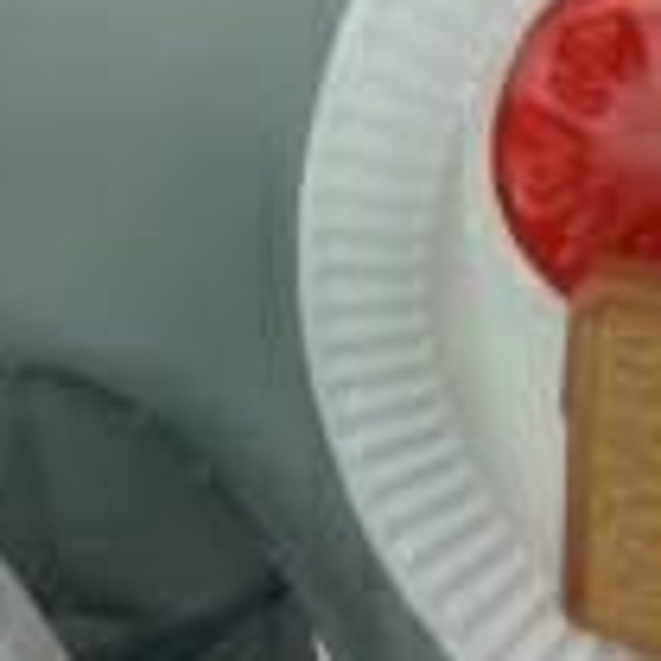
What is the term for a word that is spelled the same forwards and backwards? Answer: A palindrome
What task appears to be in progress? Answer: The task appears to involve handling or arranging food items on a plate.
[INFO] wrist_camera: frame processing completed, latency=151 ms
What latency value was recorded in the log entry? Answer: 151 ms
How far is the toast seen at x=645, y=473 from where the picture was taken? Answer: 0.169 m
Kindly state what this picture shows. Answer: The picture shows a close view of a white ridged plate holding a red tomato slice and a brown bread-like item on a grey surface.
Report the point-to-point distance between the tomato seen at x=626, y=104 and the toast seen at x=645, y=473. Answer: 0.064 m
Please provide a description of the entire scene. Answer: A white plate with a ridged rim rests on a plain grey surface and is partly cut off by the right edge of the photo. On it are a red tomato slice and a brown, rectangular item resembling bread or a biscuit. A dark, partly transparent structure, possibly part of the gripper, is visible at the lower left.
